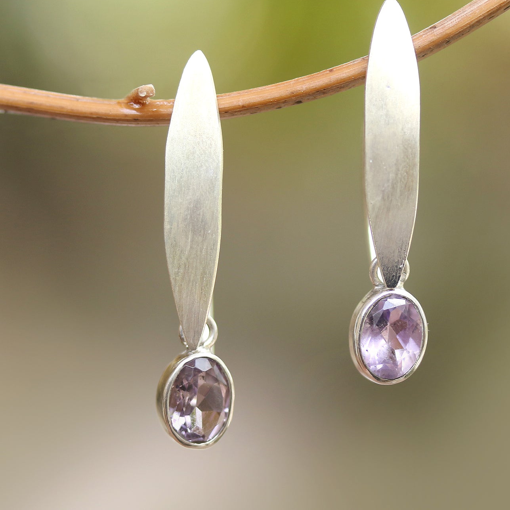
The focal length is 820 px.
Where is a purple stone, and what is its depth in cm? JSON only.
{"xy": [200, 400], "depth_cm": 8.4}
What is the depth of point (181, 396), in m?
0.084
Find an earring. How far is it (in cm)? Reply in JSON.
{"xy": [194, 262], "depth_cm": 8.3}
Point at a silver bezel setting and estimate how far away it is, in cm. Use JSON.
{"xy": [167, 388], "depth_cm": 8.3}
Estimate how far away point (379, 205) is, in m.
0.084
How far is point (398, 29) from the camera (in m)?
0.085
